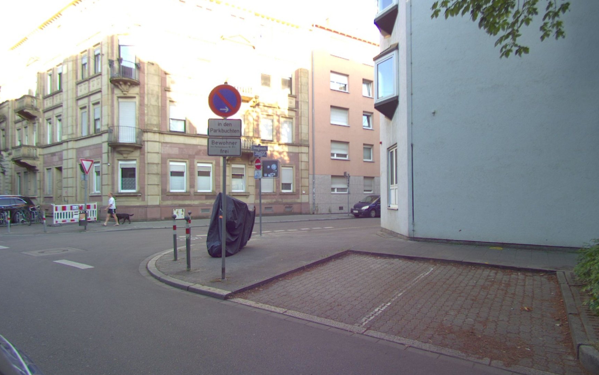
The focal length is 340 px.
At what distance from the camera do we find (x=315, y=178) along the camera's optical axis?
86.7 feet

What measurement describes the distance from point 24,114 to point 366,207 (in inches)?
1050

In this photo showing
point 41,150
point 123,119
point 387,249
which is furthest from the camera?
point 41,150

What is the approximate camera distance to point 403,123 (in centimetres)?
1059

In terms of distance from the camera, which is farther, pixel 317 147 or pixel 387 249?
pixel 317 147

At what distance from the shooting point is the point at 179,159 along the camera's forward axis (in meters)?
20.9

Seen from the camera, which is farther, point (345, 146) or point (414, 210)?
point (345, 146)

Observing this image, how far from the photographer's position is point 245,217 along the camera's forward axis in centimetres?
891

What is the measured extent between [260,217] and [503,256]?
7.78 meters

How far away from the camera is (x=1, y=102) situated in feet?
100

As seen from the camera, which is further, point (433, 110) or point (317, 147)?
point (317, 147)

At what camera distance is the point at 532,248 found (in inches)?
330

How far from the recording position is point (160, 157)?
2022cm

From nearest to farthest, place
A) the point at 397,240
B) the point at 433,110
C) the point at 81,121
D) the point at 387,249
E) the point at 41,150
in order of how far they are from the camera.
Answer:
the point at 387,249
the point at 433,110
the point at 397,240
the point at 81,121
the point at 41,150

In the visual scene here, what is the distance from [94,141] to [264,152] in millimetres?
14035

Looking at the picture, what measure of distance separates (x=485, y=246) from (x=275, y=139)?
1768 cm

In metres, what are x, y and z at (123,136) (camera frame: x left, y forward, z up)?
(10.18, 19.76, 2.85)

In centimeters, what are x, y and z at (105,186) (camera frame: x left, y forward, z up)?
(1123, 1978, 8)

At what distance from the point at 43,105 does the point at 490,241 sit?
30.1 meters

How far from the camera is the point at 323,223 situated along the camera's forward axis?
20.5 m

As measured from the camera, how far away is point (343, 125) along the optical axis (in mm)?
28456

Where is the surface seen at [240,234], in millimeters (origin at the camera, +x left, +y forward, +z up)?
(1496, 8635, -1148)

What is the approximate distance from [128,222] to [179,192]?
343 centimetres
